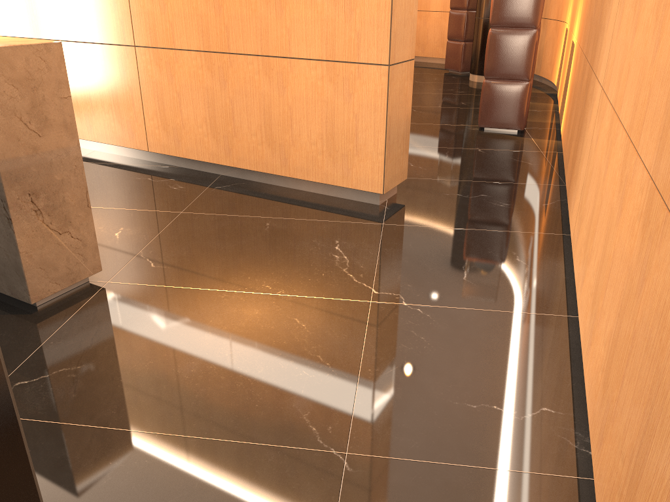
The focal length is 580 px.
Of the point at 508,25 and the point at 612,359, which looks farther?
the point at 508,25

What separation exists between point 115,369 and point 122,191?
2.23 m

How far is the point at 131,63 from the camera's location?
4.56 metres

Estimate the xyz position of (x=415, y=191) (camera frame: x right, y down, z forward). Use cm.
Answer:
(59, -44, 427)

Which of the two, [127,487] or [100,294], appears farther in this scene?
[100,294]

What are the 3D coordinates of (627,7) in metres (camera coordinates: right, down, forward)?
(1.19, -1.00, 2.37)

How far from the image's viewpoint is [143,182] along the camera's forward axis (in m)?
4.40

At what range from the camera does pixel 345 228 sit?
11.8 ft

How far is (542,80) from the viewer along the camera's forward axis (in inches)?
359

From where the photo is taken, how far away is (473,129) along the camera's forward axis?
6110 millimetres

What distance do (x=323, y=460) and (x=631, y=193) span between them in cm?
125

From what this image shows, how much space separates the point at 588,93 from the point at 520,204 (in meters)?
0.87

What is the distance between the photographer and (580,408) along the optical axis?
2.09 metres

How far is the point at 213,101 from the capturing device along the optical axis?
4300mm

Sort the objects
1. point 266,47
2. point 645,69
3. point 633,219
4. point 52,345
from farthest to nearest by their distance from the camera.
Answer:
point 266,47 → point 52,345 → point 645,69 → point 633,219

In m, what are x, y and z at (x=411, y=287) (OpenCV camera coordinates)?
(0.38, 0.19, 2.91)

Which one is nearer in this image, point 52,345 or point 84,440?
point 84,440

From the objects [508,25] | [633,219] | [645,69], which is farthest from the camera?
[508,25]

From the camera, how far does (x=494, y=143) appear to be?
18.3ft

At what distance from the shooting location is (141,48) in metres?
4.45

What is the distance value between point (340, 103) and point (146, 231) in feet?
4.86

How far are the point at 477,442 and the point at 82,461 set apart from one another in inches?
50.3

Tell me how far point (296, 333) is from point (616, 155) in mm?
1440
